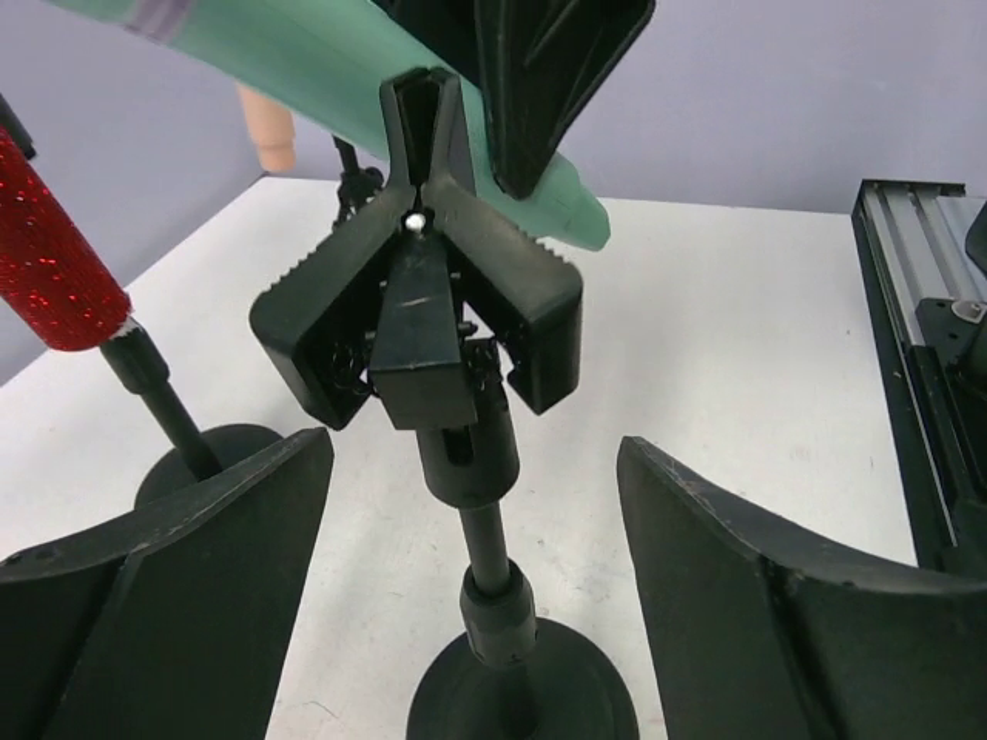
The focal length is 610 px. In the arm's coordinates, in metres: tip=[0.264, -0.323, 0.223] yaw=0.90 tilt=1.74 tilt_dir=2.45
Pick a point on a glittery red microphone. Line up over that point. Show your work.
Glittery red microphone: pixel (54, 262)
Going straight down, the gripper lands at: (469, 446)
Error right in the image ≈ -0.170 m
Error up in the image ≈ 0.106 m
Image right, in the arm's axes = (cos(yaw), sin(yaw)) = (cos(0.90), sin(0.90)) = (0.622, 0.783)
Image up, in the arm's axes = (-sin(yaw), cos(yaw)) = (-0.783, 0.622)
Move = error right · image right + error up · image up = -0.170 · (0.622, 0.783) + 0.106 · (-0.783, 0.622) = (-0.189, -0.067) m
Target = tip + move = (0.264, -0.323) + (-0.189, -0.067) = (0.075, -0.390) m
Length of the move = √((-0.189)² + (-0.067)²) = 0.201 m
Already lined up (within 0.02 m)? 0.201 ≥ 0.02, so no
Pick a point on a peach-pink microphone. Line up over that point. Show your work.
Peach-pink microphone: pixel (266, 131)
Going straight down, the gripper lands at: (469, 446)
Error right in the image ≈ -0.156 m
Error up in the image ≈ 0.320 m
Image right, in the arm's axes = (cos(yaw), sin(yaw)) = (cos(0.90), sin(0.90)) = (0.622, 0.783)
Image up, in the arm's axes = (-sin(yaw), cos(yaw)) = (-0.783, 0.622)
Move = error right · image right + error up · image up = -0.156 · (0.622, 0.783) + 0.320 · (-0.783, 0.622) = (-0.348, 0.077) m
Target = tip + move = (0.264, -0.323) + (-0.348, 0.077) = (-0.084, -0.246) m
Length of the move = √((-0.348)² + 0.077²) = 0.356 m
Already lined up (within 0.02 m)? 0.356 ≥ 0.02, so no
